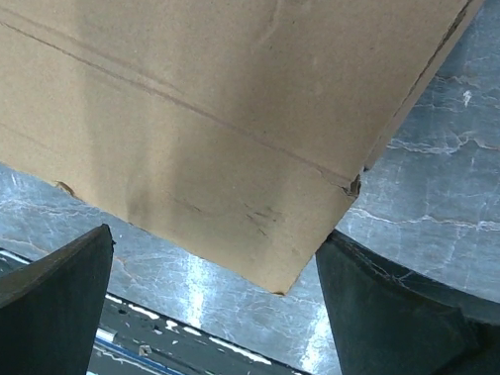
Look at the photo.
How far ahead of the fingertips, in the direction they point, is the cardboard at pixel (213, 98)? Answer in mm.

14 mm

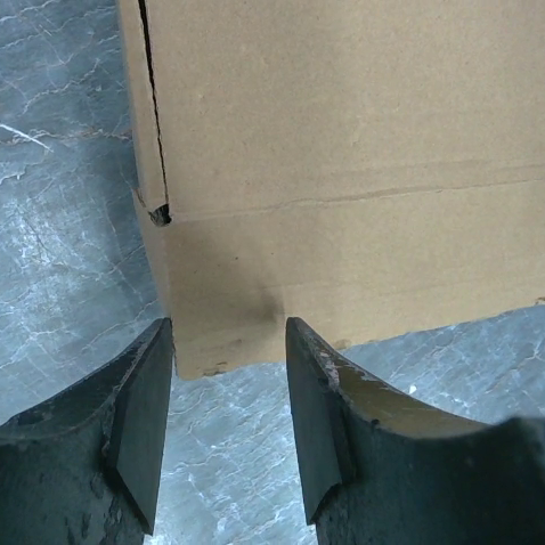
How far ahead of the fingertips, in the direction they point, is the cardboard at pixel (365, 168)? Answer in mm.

36 mm

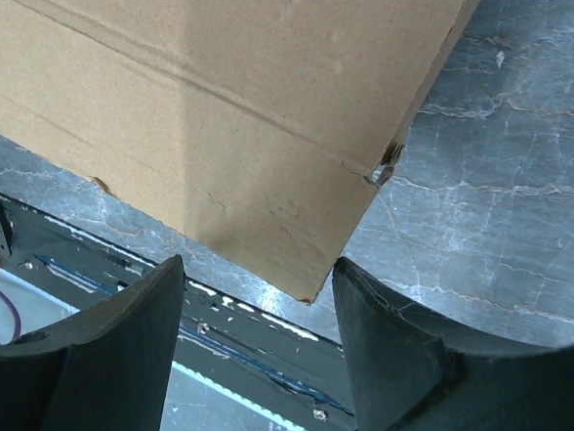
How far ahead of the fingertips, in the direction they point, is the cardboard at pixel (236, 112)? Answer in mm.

22 mm

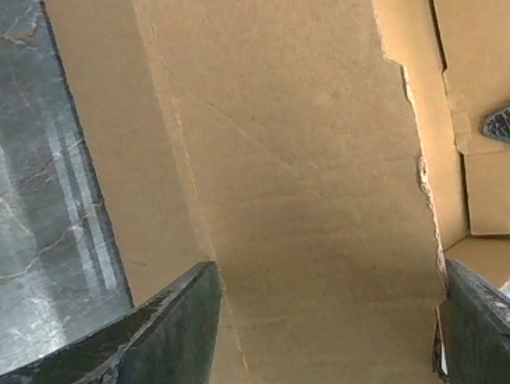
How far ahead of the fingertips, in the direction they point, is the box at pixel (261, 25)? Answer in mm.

35 mm

